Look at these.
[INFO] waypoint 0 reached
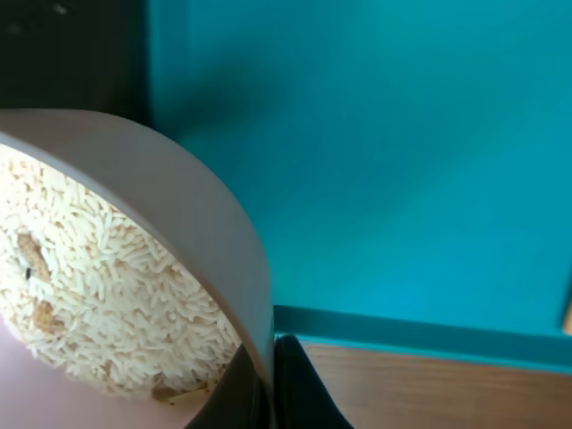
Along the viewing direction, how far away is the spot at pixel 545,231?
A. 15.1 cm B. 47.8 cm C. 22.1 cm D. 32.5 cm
C
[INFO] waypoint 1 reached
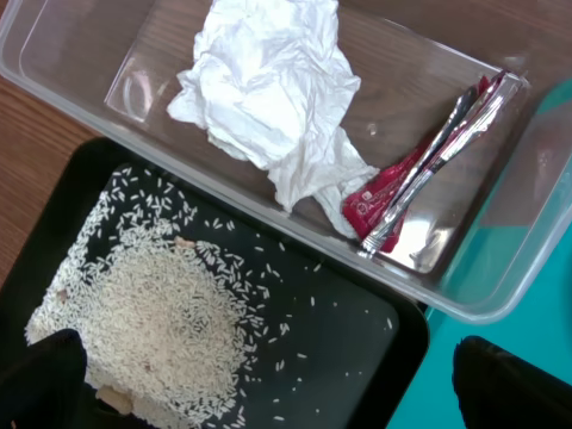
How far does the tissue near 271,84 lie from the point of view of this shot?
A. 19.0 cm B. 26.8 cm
B
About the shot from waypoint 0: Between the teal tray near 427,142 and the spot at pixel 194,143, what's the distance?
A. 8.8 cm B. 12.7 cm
B
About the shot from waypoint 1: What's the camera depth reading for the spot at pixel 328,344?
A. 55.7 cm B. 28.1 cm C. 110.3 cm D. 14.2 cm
B
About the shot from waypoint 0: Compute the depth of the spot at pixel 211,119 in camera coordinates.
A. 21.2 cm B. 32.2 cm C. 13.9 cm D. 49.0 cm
A
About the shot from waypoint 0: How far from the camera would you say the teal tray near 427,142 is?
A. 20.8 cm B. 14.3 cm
A
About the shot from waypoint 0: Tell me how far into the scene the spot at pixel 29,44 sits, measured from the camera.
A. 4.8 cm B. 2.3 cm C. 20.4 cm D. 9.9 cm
C
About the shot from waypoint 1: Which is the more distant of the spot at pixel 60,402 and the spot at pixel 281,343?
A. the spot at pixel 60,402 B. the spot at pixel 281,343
B
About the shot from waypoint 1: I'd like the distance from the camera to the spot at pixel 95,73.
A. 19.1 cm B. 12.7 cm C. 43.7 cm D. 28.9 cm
D
